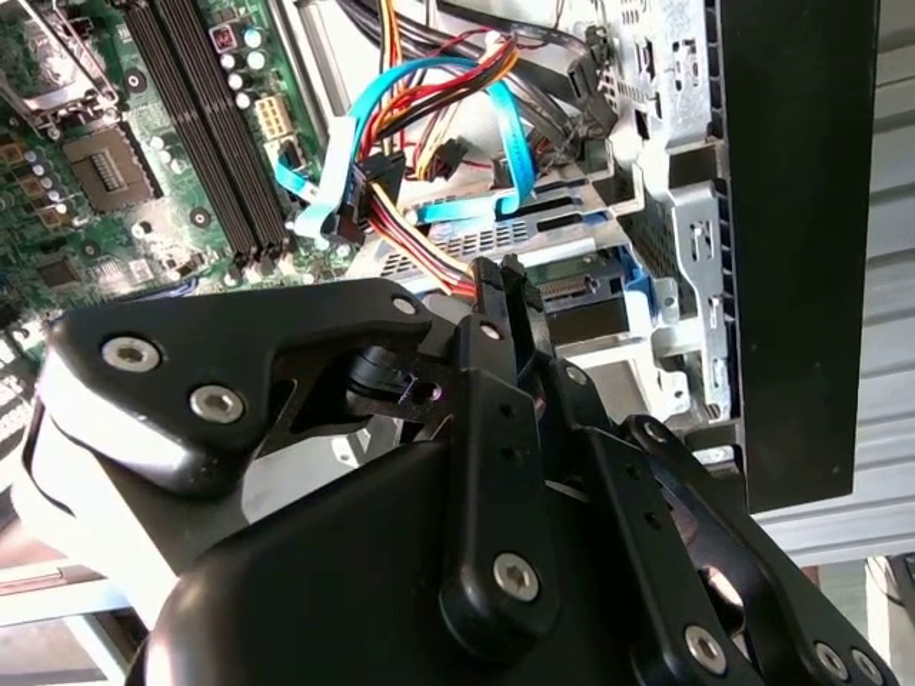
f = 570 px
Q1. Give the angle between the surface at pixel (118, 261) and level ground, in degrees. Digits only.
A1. 2

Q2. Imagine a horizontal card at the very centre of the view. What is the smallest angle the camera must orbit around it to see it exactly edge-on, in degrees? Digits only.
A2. 63

